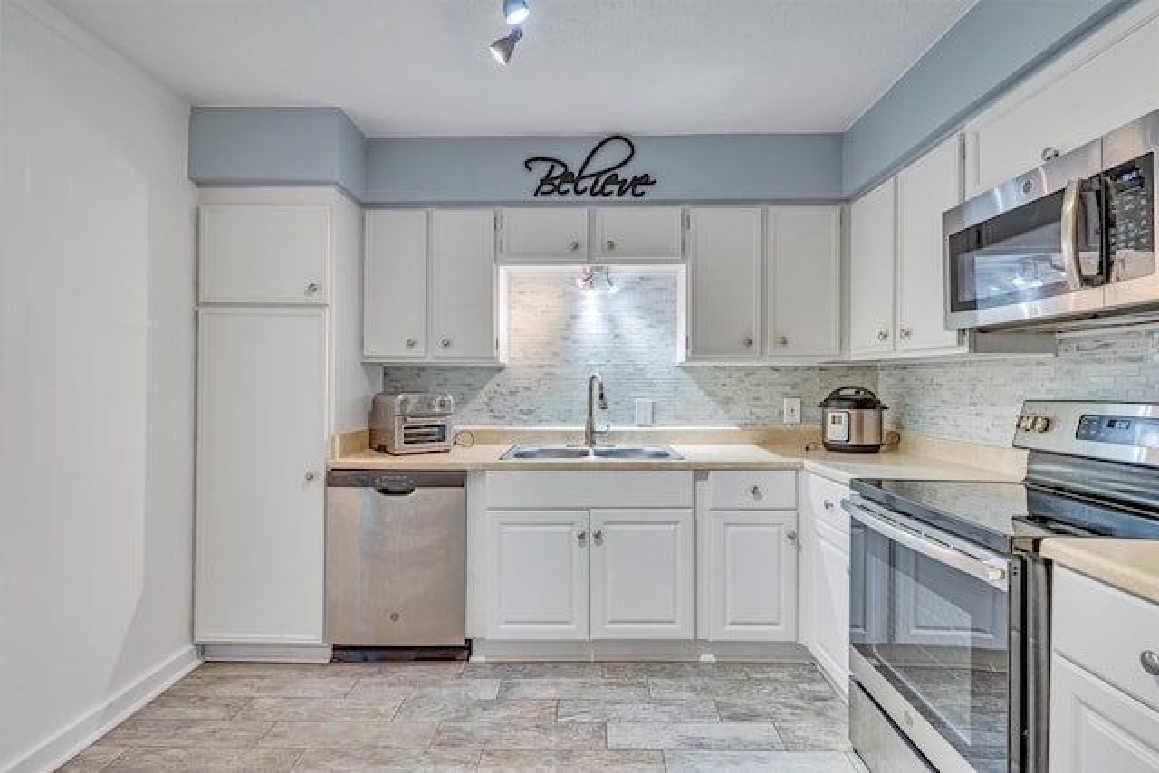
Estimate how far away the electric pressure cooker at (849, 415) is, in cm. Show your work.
Edges: (818, 408), (888, 408)
Physical size ≈ 30.8 cm
Apparent size = 888 - 818 = 70 px
Focal length ≈ 640 px
Distance from the camera = focal length · physical size / apparent size = 640 · 30.8 / 70 = 281.6 cm
